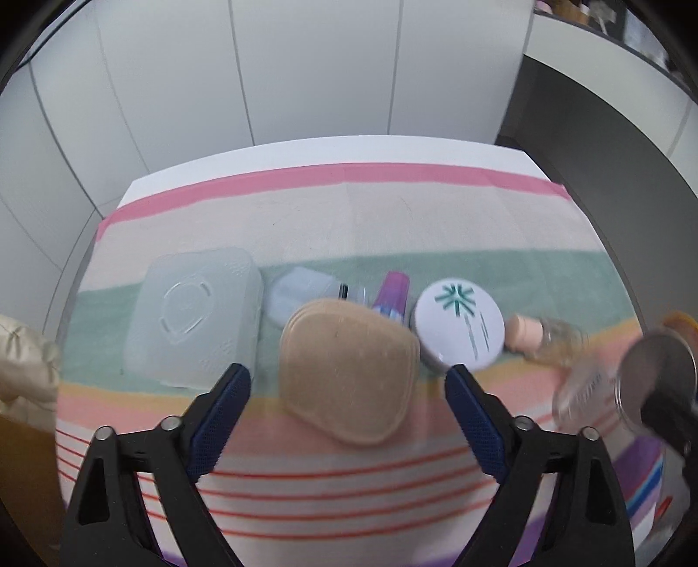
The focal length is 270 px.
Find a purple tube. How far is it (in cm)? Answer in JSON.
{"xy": [391, 302], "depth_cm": 14.5}
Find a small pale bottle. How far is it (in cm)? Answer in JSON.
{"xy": [546, 341], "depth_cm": 13.0}
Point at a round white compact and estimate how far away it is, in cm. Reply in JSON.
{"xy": [456, 319], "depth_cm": 13.9}
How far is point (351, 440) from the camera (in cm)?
11.3
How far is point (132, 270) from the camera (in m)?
0.169
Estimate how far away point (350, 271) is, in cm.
17.1
